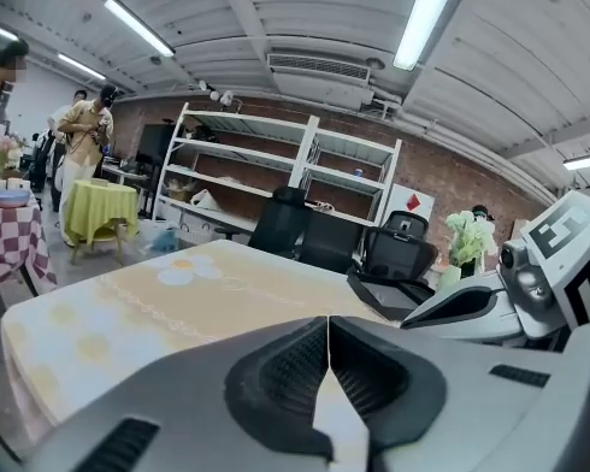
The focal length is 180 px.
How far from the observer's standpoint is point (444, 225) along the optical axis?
2098mm

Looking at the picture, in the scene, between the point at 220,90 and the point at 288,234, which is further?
the point at 220,90

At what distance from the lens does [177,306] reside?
0.798ft

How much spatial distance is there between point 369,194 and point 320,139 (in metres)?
0.968

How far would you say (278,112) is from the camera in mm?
2495

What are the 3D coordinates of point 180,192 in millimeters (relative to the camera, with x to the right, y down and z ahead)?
(-1580, -577, 2302)

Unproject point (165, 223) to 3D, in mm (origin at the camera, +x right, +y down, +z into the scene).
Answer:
(-1788, -157, 2307)

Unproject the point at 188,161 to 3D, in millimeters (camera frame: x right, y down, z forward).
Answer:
(-1825, -1214, 2792)

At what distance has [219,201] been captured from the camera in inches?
109.60

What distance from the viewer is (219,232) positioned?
1.403m

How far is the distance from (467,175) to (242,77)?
4.028 meters

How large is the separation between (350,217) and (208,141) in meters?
2.100

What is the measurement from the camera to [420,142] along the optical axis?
2079 mm

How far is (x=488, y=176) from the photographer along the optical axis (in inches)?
72.05

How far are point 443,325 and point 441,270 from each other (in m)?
2.550

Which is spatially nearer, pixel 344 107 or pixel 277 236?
pixel 277 236

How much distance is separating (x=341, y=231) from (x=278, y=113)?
216.0 cm

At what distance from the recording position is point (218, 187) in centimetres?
276.5

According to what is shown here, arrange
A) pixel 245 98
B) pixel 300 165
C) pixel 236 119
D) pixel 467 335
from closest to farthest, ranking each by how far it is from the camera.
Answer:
pixel 467 335 → pixel 300 165 → pixel 236 119 → pixel 245 98

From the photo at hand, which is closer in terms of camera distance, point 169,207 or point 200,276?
point 200,276

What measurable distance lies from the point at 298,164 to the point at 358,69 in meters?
1.316

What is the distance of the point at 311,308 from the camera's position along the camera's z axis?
1.122 ft

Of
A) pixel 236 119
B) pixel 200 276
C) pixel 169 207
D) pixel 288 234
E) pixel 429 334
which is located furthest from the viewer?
pixel 169 207
